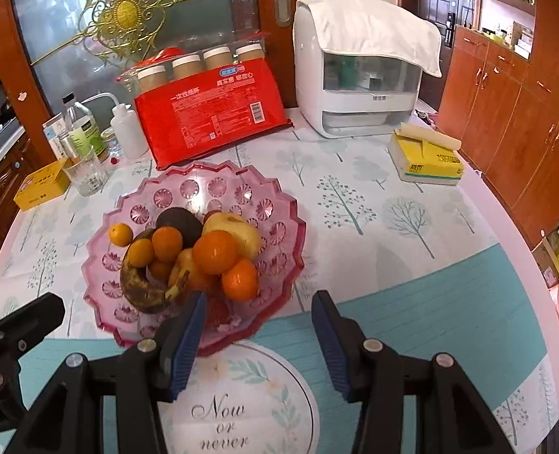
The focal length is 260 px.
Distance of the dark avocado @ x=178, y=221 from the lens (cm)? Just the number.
30.6
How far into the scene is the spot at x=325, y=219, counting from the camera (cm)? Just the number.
37.4
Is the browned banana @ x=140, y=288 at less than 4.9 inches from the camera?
no
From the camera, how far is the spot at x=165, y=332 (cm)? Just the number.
8.3
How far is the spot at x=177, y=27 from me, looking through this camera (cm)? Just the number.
41.6
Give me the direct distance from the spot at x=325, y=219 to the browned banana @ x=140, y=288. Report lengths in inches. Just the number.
10.4
